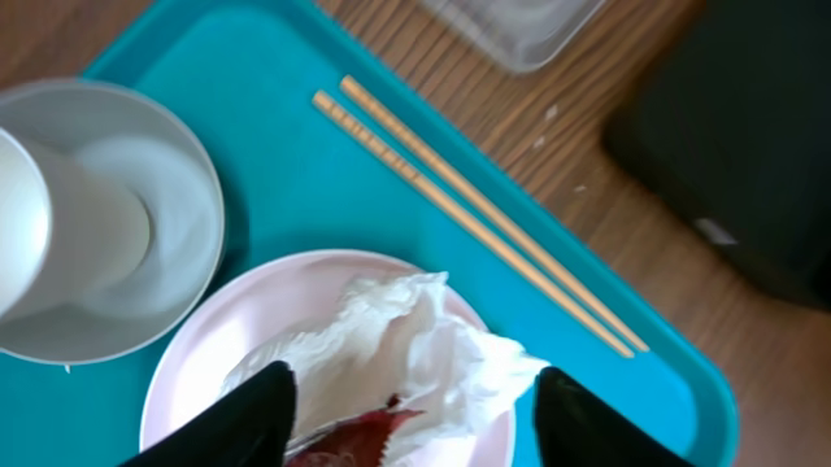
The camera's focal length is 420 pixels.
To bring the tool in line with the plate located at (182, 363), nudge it left.
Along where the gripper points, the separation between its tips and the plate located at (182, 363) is 9.4 centimetres.
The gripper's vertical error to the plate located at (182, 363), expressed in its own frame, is 8.3 centimetres down.
